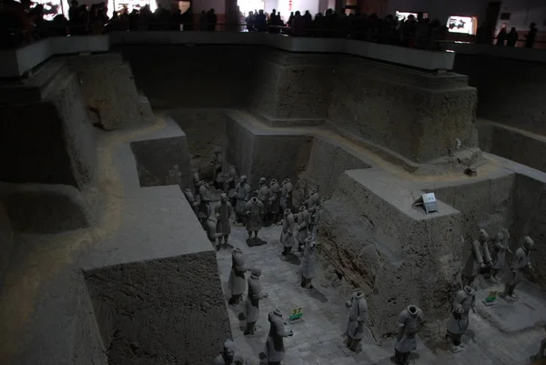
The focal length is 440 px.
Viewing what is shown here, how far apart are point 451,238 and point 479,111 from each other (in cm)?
673

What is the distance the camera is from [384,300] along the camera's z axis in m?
5.93

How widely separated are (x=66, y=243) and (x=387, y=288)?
158 inches

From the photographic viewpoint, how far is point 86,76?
8.37 m

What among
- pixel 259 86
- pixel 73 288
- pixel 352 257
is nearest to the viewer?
pixel 73 288

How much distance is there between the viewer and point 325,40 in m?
9.71

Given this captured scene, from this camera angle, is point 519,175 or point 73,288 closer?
point 73,288

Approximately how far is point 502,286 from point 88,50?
346 inches

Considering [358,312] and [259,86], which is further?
[259,86]

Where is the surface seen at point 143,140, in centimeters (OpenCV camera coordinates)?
(-244, -79, 818)

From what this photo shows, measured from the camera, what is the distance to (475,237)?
7.46 meters

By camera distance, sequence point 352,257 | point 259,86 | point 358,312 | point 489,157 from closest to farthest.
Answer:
1. point 358,312
2. point 352,257
3. point 489,157
4. point 259,86

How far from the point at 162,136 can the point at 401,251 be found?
4.95 meters

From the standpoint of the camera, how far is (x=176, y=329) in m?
4.54

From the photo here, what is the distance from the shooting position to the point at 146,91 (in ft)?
36.7

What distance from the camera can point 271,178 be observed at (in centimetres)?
964

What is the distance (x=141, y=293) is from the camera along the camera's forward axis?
4.34 m

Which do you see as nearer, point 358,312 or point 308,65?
point 358,312

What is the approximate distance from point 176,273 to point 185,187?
174 inches

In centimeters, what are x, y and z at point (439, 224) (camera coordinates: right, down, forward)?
(227, 57, 595)

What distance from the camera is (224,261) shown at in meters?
7.44

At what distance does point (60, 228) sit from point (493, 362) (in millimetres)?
5599

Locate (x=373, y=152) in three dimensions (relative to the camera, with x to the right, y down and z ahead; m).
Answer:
(1.93, -0.58, 8.34)
